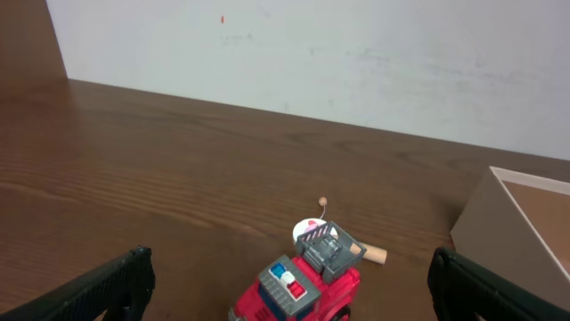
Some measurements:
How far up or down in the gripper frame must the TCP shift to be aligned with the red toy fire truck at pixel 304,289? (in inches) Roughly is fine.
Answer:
4 inches down
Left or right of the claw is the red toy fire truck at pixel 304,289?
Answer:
Right
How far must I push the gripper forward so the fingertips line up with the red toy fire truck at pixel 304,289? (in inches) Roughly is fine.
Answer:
3 inches
